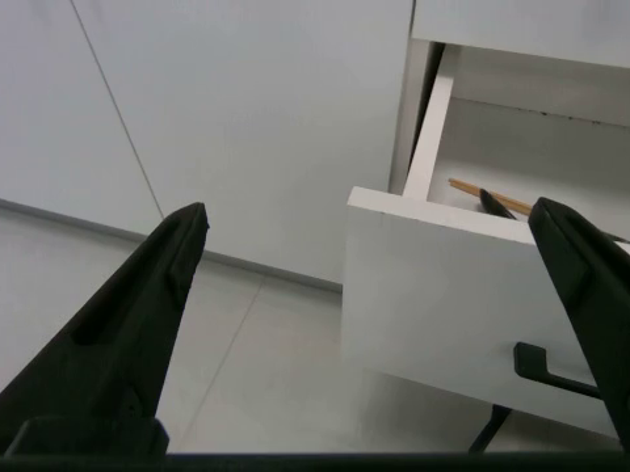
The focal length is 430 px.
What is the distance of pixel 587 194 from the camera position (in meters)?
0.50

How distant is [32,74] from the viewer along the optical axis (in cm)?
57.6

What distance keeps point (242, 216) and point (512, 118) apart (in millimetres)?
420

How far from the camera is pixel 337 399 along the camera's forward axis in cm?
68.1

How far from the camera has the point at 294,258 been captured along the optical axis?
689 millimetres

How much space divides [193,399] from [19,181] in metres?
0.48

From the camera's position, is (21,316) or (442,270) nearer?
(442,270)

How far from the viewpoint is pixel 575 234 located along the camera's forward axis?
0.344 feet

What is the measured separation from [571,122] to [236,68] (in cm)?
46.5

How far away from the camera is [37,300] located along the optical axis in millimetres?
790

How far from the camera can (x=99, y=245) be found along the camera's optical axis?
0.86 metres

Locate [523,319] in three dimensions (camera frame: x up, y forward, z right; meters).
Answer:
(-0.056, 0.279, 0.141)

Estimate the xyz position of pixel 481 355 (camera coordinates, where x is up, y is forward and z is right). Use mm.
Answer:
(-96, 333, 133)

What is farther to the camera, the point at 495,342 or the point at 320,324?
the point at 320,324

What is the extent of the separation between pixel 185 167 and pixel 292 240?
184mm

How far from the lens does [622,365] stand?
0.08 meters

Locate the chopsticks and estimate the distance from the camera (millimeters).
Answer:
[467, 189], 501 millimeters

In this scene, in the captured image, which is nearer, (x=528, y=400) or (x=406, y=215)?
(x=406, y=215)
